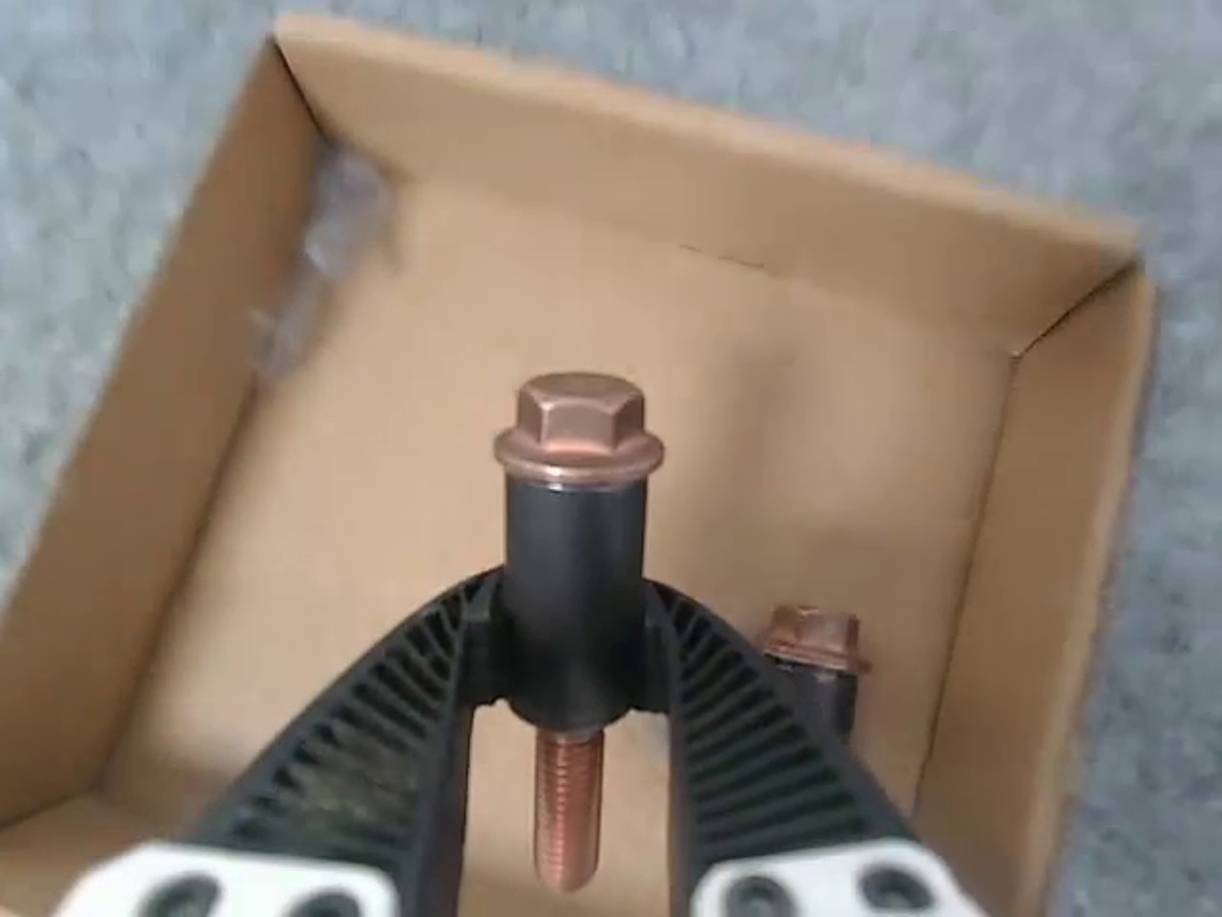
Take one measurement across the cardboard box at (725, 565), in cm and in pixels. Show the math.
True size ≈ 18.0 cm
Endpoints: (78, 450), (1093, 631)
Size in pixels = √((1093 − 78)² + (631 − 450)²) = 1031 px
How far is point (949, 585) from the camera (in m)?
0.18
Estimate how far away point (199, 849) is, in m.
0.08
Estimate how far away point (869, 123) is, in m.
0.21
